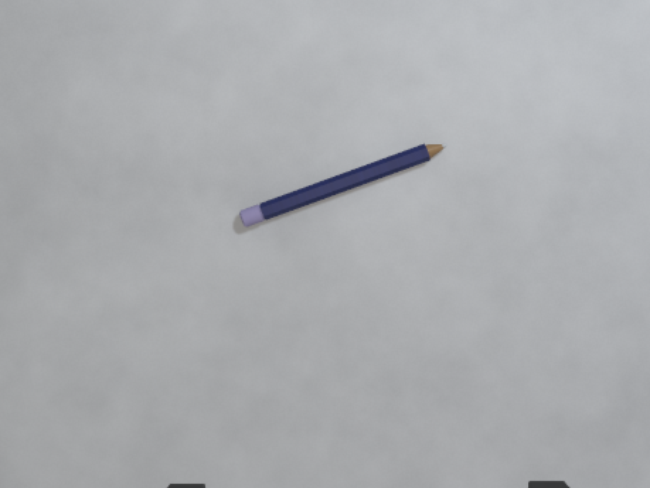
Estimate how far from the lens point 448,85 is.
40.5 cm
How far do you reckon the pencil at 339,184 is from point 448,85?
7.5 cm
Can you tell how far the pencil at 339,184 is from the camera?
40.3 cm
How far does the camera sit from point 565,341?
41.7 cm
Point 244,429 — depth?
42.5 cm
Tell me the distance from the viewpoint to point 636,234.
41.1 cm
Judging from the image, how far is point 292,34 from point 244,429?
20.5 cm
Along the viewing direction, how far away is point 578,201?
40.9 cm
